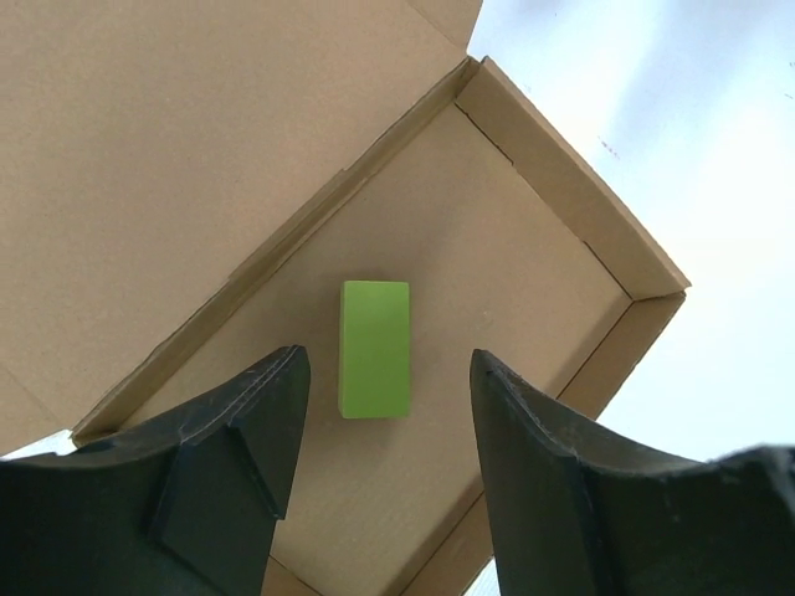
With respect to the fingertips, the box at pixel [221, 160] shows up on the left side of the frame.
Toward the small green block at pixel [374, 323], the box at pixel [221, 160] must move in the image in this vertical direction: down.
Which way the small green block at pixel [374, 323] moves to reach the box at pixel [221, 160], left or right in the image: left.
